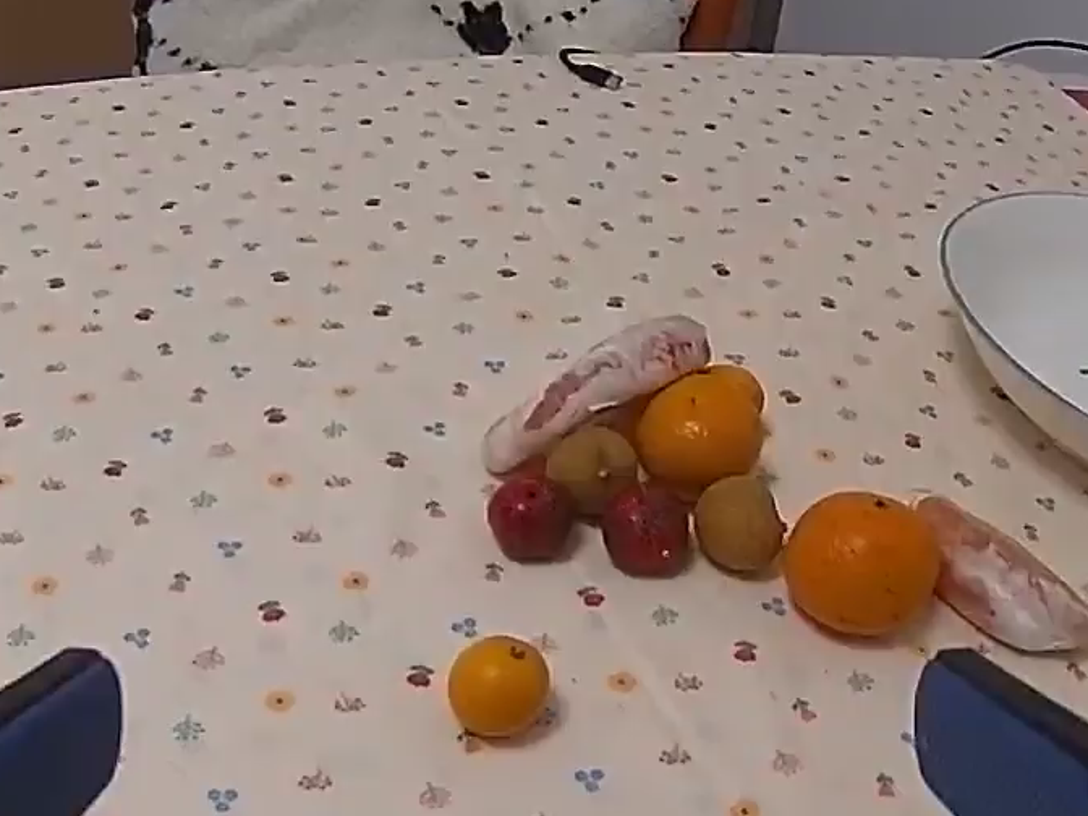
Query: The small round orange fruit at [496, 684]: how wide in centimeters? Leave out the unit.
Result: 2.5
Query: Which is more close to camera, the small red fruit at [648, 523] or the small round orange fruit at [496, 684]?
Result: small round orange fruit
Query: The larger orange fruit at [863, 561] is how far from the small red fruit at [648, 523] in centimeters? Leave out the unit.
Result: 6.2
